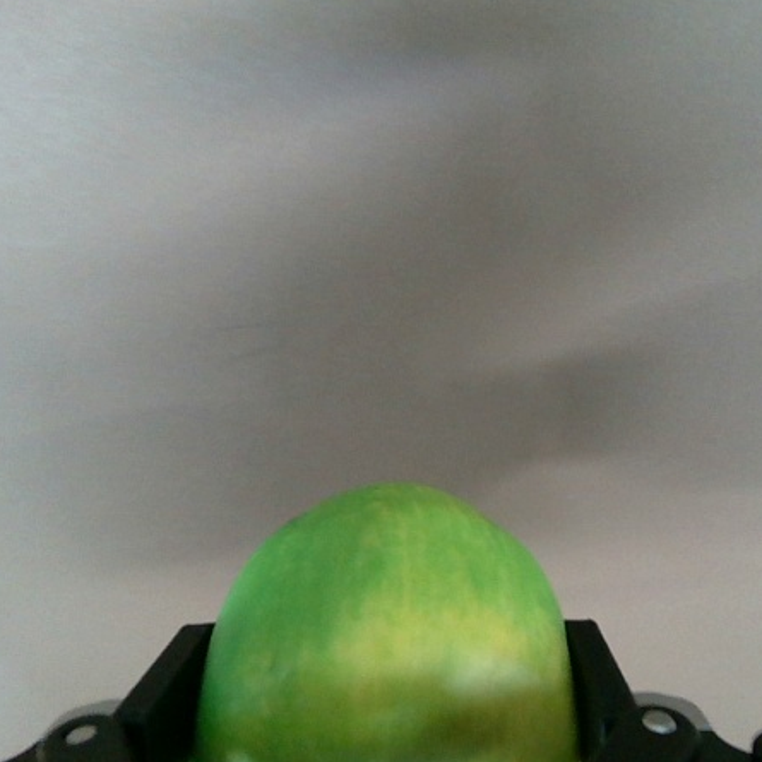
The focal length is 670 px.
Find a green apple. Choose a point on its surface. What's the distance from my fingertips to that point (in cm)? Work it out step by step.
Where the fingertips would meet: at (390, 639), depth ≈ 16.4 cm
Green apple: at (389, 665), depth ≈ 10.7 cm
Forward = object depth - fingertip depth = 10.7 - 16.4 = -5.7 cm
Right of the fingertips ≈ 0.4 cm
Down from the fingertips ≈ -1.7 cm
Straight-line distance = sqrt(forward^2 + right^2 + down^2) = sqrt((-5.7)^2 + 0.4^2 + (-1.7)^2) = 6.0 cm
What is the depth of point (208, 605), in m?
0.323
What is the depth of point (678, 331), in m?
0.205
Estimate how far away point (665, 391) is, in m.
0.217
